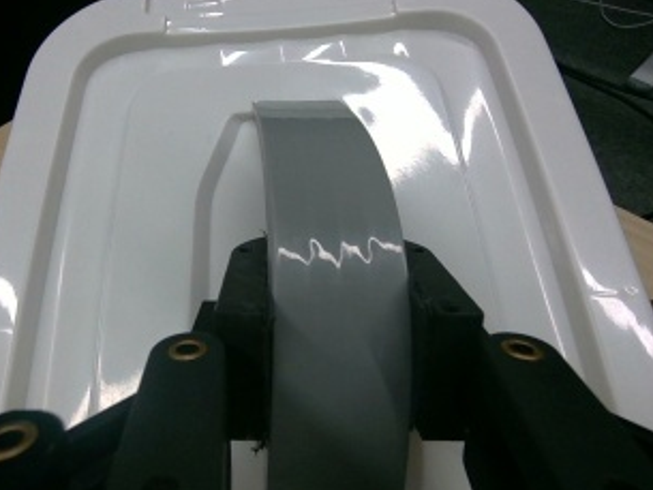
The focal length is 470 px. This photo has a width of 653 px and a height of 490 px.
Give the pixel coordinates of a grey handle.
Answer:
[326, 189]

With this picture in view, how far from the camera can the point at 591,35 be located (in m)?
1.614

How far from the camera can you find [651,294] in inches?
13.41

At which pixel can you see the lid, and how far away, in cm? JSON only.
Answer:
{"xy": [101, 202], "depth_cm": 13.3}

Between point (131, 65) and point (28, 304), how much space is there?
0.312 feet

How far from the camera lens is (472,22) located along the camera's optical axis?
0.154m

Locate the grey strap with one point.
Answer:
(337, 298)

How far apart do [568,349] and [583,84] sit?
163.0cm

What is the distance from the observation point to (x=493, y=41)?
148mm

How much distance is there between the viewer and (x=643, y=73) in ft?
4.773

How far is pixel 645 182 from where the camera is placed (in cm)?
125.9

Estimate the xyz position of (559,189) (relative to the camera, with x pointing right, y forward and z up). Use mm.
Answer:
(55, 116, 13)

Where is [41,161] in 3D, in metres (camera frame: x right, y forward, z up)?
(-0.086, 0.133, 0.025)

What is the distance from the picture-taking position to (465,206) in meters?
0.128

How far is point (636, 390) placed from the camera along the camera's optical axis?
0.095 metres

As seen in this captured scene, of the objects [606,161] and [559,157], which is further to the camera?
[606,161]

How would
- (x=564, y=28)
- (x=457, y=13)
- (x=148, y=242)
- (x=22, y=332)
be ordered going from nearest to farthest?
1. (x=22, y=332)
2. (x=148, y=242)
3. (x=457, y=13)
4. (x=564, y=28)

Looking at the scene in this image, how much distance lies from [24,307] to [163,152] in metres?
0.061

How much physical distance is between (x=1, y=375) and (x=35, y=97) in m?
0.097

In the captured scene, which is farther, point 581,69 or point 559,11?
point 559,11
